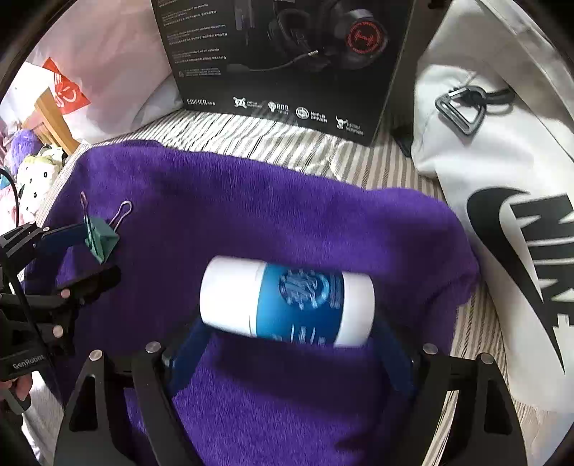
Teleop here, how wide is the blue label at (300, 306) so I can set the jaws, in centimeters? 3.4cm
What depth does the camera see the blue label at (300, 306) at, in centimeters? 8.6cm
